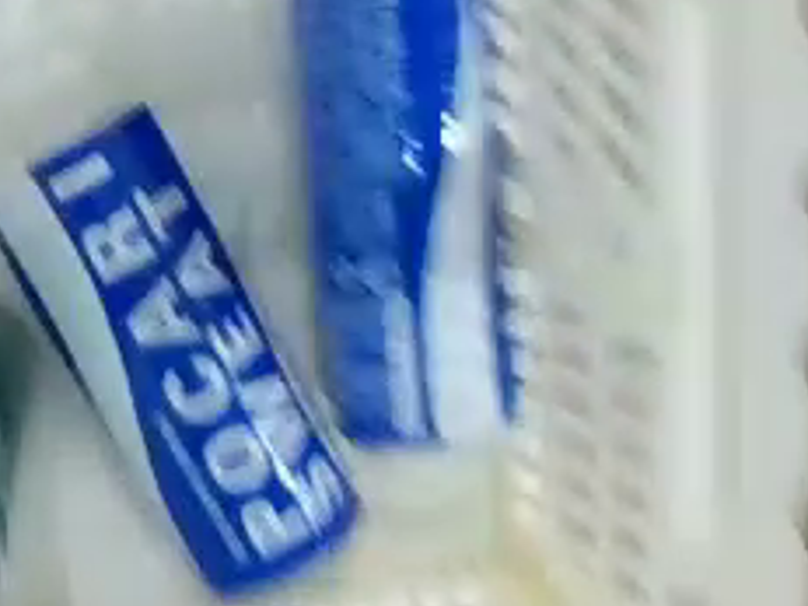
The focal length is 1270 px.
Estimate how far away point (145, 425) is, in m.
0.317
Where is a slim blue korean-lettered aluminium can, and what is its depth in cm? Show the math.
Location: (110, 239)
Edge pixels: (60, 152), (293, 571)
Apparent span = √((293 − 60)² + (571 − 152)²) = 479 px
Real span ≈ 12.4 cm
Depth = focal length × real span / apparent span = 1270 × 12.4 / 479 = 32.9 cm
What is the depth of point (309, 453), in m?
0.333
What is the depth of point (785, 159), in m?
0.190
